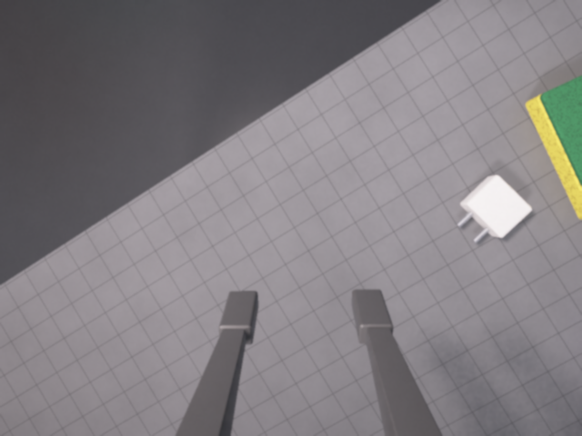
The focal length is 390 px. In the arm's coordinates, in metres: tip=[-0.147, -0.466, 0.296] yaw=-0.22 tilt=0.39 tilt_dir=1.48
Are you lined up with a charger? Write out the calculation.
Charger: pixel (494, 207)
Going straight down, the gripper lands at: (316, 240)
Offset right in the image ≈ 0.146 m
Offset up in the image ≈ 0.028 m
Image right, in the arm's axes = (cos(yaw), sin(yaw)) = (cos(-0.22), sin(-0.22)) = (0.976, -0.218)
Image up, in the arm's axes = (-sin(yaw), cos(yaw)) = (0.218, 0.976)
Move = offset right × image right + offset up × image up = 0.146 × (0.976, -0.218) + 0.028 × (0.218, 0.976) = (0.149, -0.004) m
New position = tip + move = (-0.147, -0.466) + (0.149, -0.004) = (0.002, -0.470) m
Length of the move = √(0.149² + (-0.004)²) = 0.149 m
Lined up (within 0.02 m)? 0.149 ≥ 0.02, so no
